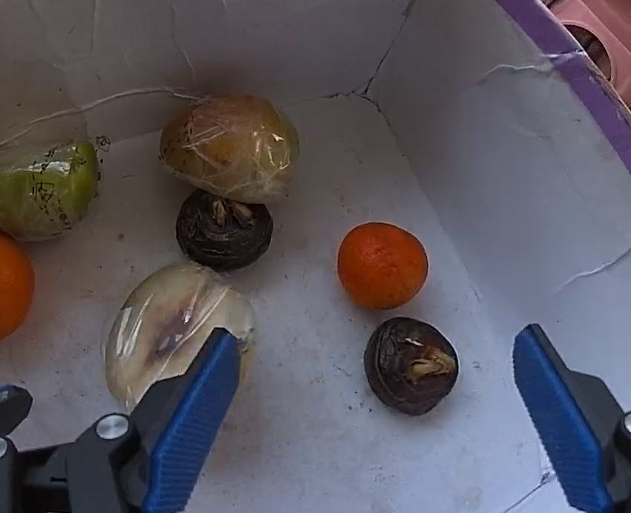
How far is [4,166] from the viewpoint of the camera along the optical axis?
0.139 metres

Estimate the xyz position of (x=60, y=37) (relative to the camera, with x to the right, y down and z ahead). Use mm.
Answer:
(-102, -81, 142)

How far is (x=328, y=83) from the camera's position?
23.5cm

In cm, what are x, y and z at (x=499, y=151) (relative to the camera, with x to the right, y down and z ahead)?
(8.2, -4.6, 18.8)

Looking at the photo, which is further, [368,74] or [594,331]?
[368,74]

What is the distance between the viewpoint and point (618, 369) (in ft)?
0.513

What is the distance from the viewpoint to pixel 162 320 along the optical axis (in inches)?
5.74

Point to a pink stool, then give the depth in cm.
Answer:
(615, 35), 68.7 cm

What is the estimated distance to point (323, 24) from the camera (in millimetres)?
191

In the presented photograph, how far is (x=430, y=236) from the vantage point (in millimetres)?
227

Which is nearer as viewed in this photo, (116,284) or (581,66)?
(581,66)

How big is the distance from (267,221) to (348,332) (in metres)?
0.060

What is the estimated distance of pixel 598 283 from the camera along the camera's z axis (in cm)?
16.0

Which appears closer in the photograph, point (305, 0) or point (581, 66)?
point (581, 66)

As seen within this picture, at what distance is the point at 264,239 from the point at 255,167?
1.21 inches

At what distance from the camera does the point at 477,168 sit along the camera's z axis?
7.95 inches

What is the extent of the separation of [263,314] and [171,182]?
0.076 m

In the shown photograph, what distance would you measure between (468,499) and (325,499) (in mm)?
67
